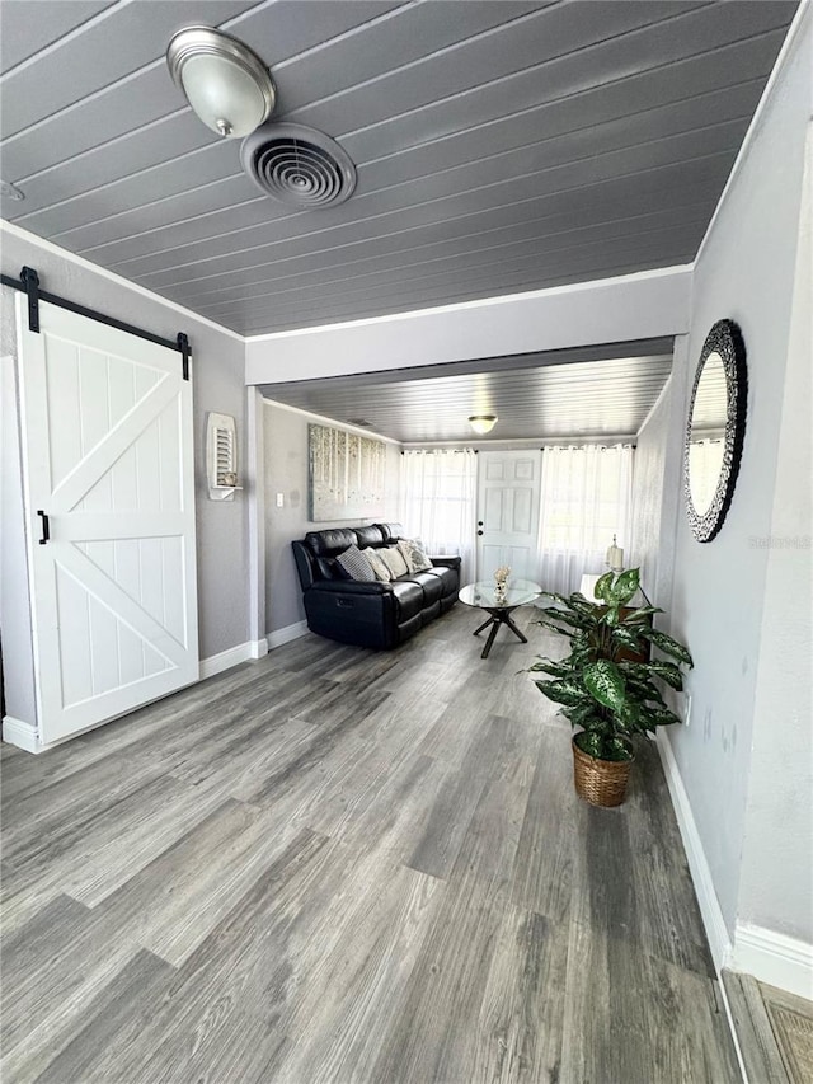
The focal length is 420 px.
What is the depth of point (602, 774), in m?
1.724
